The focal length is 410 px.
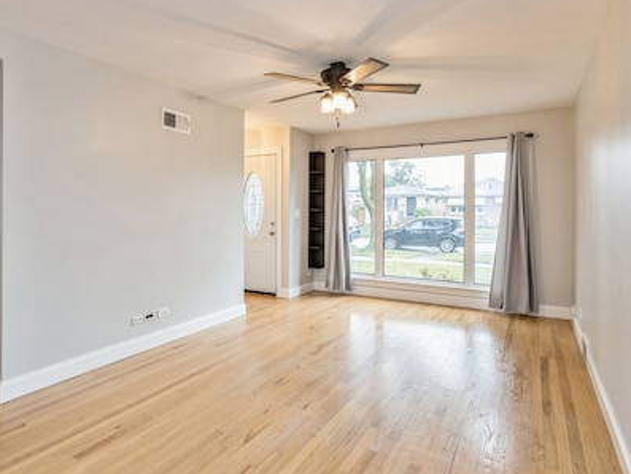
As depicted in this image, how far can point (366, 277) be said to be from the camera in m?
6.27

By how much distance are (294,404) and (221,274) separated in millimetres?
2216

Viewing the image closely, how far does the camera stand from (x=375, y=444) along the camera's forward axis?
238cm

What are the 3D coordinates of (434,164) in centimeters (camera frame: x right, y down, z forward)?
(166, -103, 573)

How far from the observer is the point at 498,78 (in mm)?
3788

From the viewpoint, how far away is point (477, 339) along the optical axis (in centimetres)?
424

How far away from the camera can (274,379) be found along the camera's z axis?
3.20 meters

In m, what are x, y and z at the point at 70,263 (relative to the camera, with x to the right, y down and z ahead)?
(-1.93, 0.20, 3.15)

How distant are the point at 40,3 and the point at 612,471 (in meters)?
4.05

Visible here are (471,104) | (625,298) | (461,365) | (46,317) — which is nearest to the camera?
(625,298)

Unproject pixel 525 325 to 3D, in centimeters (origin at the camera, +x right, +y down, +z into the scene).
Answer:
(236, 98, 475)

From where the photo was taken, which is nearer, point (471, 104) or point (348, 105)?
point (348, 105)

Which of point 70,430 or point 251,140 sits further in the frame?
point 251,140

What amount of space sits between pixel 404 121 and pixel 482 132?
1016 millimetres

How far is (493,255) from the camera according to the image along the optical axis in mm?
5393

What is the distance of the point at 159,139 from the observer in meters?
3.81

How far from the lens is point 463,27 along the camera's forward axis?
8.89ft

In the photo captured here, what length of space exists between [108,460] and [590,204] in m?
3.79

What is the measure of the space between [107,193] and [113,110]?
71 cm

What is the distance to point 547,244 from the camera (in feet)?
16.7

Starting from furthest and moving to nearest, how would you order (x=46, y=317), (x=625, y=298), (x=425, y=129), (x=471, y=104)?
1. (x=425, y=129)
2. (x=471, y=104)
3. (x=46, y=317)
4. (x=625, y=298)

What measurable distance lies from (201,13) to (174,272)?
2.48m
